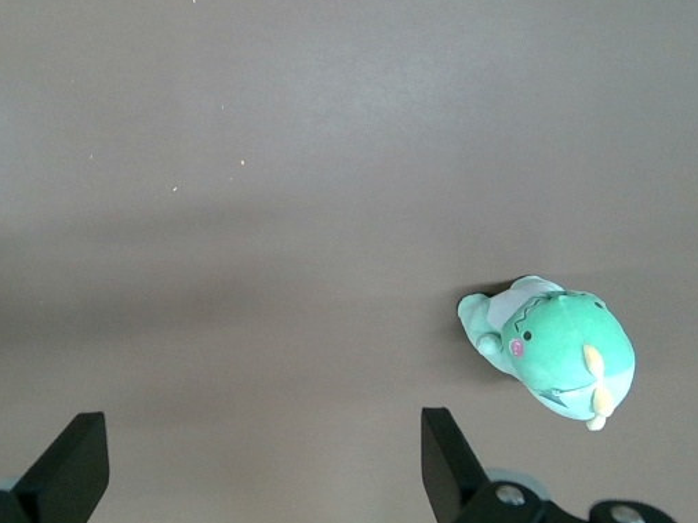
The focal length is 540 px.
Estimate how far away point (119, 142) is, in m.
0.58
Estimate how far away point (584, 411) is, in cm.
44.4
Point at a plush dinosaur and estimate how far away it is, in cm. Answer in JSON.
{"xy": [546, 334], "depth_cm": 44.7}
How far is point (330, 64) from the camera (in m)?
0.57
